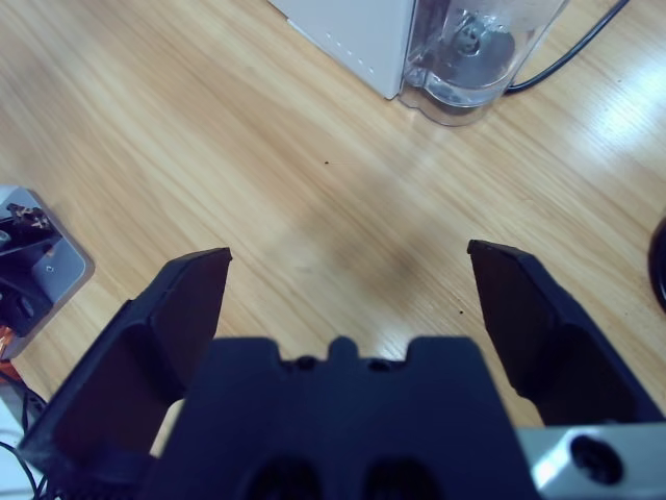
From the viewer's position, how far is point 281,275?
0.246 meters

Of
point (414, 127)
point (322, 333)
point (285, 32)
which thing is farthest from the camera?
point (285, 32)

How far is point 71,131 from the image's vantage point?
0.277 metres

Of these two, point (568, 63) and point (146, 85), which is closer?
point (568, 63)

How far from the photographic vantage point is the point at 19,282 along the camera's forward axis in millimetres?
233

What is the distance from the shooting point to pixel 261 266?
248 mm

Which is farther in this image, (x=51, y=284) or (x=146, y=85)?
(x=146, y=85)

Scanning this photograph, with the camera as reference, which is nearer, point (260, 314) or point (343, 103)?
point (260, 314)

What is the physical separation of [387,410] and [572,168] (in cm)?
28.4

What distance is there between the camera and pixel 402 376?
0.052 metres

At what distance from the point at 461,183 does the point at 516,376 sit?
0.635 ft

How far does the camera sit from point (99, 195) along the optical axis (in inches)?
10.45

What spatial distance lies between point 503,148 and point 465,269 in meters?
0.105

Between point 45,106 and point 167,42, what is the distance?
0.433 ft

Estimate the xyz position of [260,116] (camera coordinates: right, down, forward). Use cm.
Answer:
(-7.0, -12.9, 26.7)

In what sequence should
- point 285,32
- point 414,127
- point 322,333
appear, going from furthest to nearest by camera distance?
point 285,32 > point 414,127 > point 322,333

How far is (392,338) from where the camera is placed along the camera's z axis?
23.3 centimetres

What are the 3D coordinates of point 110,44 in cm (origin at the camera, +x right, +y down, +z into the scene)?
(-22.2, -21.3, 28.8)

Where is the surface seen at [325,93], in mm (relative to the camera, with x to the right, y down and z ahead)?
(-14, -149, 267)

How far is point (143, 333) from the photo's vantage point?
2.86 inches

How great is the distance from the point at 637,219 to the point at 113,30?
19.45 inches

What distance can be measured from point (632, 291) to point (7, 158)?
1.799ft

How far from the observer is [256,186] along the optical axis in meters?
0.258
